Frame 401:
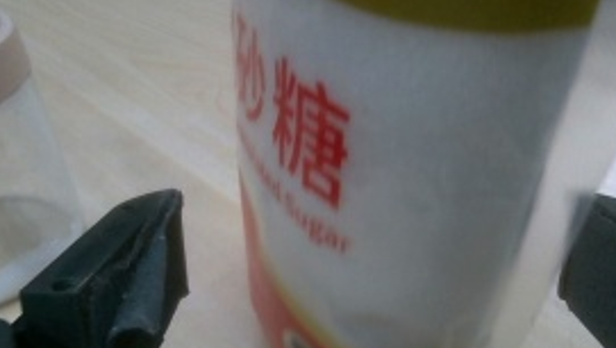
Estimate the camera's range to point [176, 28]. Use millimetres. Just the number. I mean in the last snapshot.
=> 423
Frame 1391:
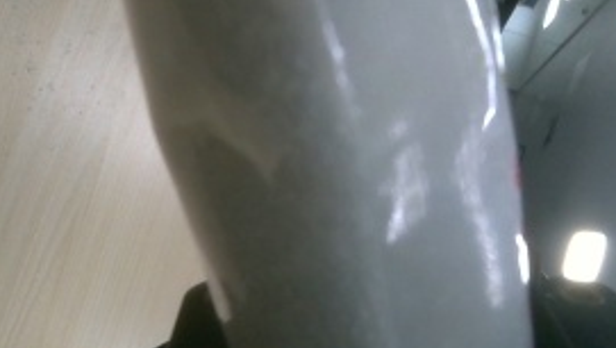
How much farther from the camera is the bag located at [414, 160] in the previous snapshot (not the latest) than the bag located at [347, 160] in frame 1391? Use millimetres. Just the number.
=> 21
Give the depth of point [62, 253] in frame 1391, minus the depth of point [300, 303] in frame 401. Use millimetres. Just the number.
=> 185
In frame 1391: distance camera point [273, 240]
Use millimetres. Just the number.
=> 58
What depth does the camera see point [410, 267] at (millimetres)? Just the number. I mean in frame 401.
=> 76
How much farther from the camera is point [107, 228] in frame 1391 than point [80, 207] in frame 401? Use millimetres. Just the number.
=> 116
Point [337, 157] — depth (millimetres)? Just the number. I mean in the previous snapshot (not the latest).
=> 84
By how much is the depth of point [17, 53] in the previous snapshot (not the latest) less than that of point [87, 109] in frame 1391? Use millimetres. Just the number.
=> 109
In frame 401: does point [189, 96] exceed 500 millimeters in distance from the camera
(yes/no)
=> No
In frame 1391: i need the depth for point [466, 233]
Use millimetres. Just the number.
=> 62
